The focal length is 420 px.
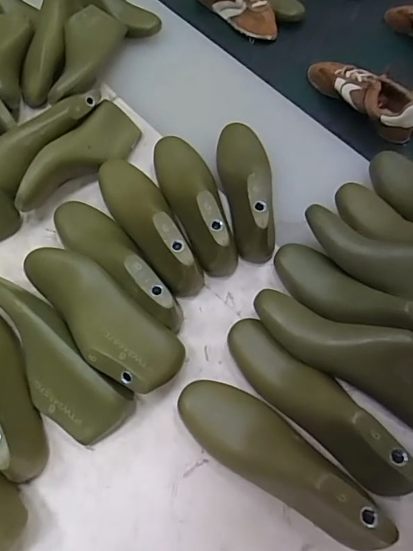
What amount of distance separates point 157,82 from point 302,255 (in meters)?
0.49

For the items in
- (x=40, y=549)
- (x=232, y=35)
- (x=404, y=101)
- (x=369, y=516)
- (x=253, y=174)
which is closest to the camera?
(x=369, y=516)

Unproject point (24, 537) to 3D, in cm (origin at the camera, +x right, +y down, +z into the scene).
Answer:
(-18.6, 26.7, 42.8)

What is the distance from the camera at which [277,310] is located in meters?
0.49

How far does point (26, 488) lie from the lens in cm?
44.7

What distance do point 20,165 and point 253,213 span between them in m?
0.33

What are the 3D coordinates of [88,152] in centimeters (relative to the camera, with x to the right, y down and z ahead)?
(-17.0, -17.7, 59.2)

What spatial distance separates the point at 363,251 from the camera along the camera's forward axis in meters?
0.52

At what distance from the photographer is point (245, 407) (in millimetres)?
461

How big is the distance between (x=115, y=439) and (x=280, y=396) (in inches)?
7.44

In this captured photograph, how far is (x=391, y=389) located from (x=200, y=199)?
0.973 ft

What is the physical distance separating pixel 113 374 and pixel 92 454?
0.10 meters

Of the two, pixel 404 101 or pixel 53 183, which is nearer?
pixel 53 183

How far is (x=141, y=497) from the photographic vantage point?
448 mm

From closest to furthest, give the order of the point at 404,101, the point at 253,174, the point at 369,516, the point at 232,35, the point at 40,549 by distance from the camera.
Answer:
the point at 369,516
the point at 40,549
the point at 253,174
the point at 404,101
the point at 232,35

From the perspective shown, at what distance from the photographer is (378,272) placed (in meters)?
0.51

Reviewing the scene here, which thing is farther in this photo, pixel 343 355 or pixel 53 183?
pixel 53 183

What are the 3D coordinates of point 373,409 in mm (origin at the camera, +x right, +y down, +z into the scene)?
(186, 149, 484)

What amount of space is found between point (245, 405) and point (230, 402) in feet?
0.06

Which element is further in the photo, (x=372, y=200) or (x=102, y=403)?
(x=372, y=200)

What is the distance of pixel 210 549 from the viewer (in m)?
0.43

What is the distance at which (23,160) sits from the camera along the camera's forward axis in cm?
57.0

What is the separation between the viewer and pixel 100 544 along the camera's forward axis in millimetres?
430
